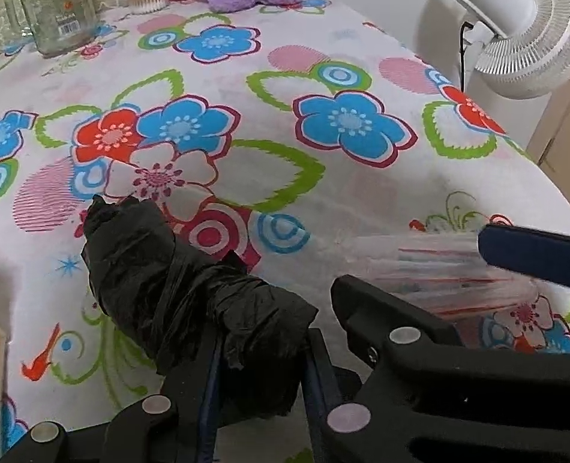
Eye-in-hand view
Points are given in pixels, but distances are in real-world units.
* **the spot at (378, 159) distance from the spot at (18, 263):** 0.219 metres.
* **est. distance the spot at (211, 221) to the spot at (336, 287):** 0.091 metres.
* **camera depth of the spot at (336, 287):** 0.115 metres.
